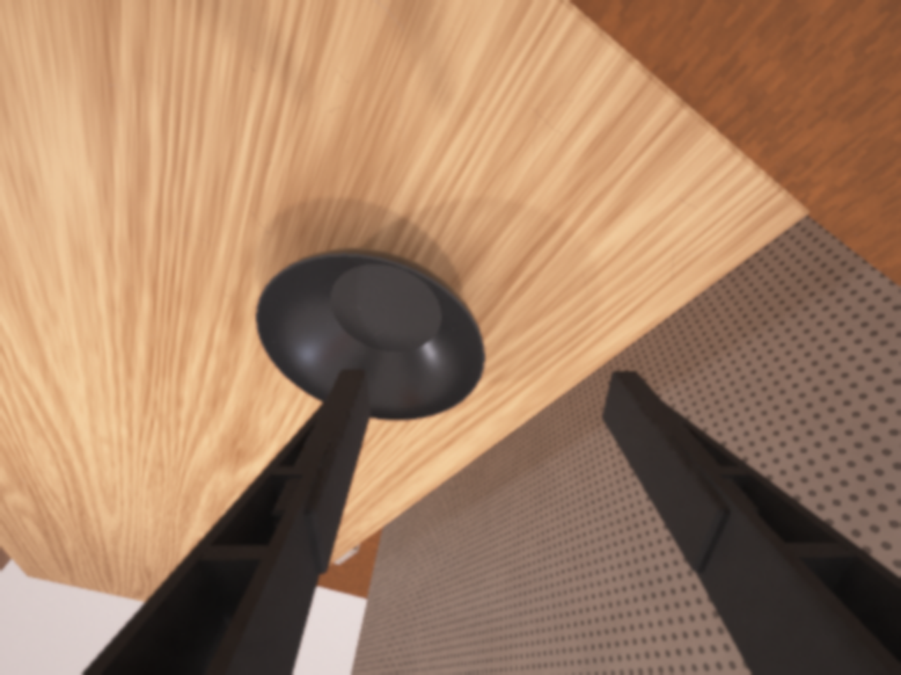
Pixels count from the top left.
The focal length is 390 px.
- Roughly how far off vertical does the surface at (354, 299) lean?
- 90 degrees
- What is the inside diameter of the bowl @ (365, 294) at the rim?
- 0.133 meters
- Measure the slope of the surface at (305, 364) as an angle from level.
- 60 degrees
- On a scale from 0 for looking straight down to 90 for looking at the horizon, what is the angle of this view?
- 43 degrees
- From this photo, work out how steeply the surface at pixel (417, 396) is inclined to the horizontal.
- 58 degrees
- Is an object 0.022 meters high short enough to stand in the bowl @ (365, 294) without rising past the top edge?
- yes
